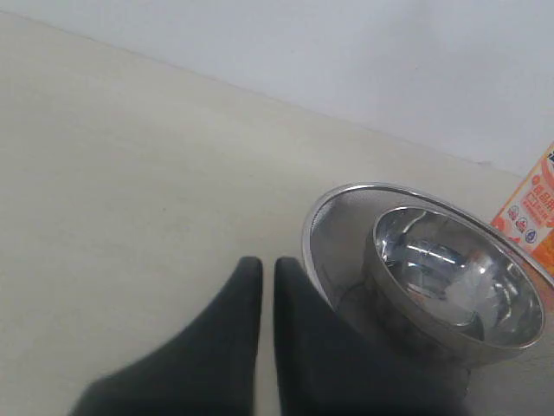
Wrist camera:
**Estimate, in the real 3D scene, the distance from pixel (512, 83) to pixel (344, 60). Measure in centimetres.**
Straight line: 23.9 centimeters.

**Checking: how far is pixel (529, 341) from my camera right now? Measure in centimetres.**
Estimated at 24.6 centimeters.

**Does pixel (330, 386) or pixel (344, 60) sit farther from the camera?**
Looks like pixel (344, 60).

